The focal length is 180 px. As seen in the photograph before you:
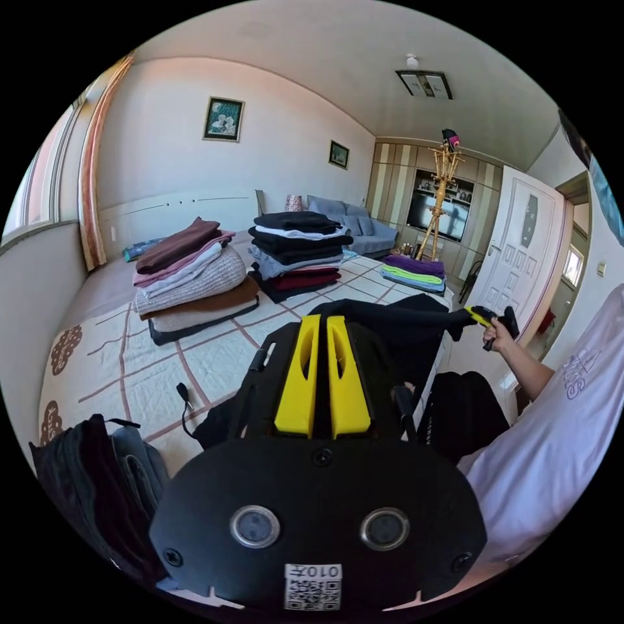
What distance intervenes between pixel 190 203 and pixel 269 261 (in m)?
2.086

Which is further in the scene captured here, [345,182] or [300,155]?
[345,182]

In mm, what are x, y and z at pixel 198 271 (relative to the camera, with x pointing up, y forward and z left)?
(149, 500, 366)

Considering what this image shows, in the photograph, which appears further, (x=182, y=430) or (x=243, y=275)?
(x=243, y=275)

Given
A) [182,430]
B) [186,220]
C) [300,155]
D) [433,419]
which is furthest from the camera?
[300,155]

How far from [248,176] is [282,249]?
2.443m

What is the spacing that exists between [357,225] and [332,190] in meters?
0.941

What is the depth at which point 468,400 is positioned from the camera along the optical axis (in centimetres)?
46.0

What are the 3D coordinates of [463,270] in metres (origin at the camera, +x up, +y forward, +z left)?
(1.169, 3.494, -3.658)

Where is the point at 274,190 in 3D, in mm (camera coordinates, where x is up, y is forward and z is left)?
(2104, 2524, 650)

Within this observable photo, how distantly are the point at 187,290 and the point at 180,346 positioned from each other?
7.58 inches

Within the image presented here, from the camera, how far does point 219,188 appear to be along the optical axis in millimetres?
1907

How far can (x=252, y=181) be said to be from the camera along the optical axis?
86.18 inches

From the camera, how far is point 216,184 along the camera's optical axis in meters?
1.844

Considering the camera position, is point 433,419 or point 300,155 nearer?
point 433,419

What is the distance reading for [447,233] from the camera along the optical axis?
3544 millimetres

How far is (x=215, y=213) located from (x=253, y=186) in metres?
0.738

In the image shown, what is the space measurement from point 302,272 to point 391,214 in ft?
15.614

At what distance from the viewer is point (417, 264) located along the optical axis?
1.092 meters

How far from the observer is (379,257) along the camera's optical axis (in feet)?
11.744

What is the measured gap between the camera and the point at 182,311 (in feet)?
1.629

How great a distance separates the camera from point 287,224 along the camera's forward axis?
2.123 feet

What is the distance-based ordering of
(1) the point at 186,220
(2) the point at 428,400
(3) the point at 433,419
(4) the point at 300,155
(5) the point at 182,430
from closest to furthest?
(5) the point at 182,430 < (3) the point at 433,419 < (2) the point at 428,400 < (1) the point at 186,220 < (4) the point at 300,155
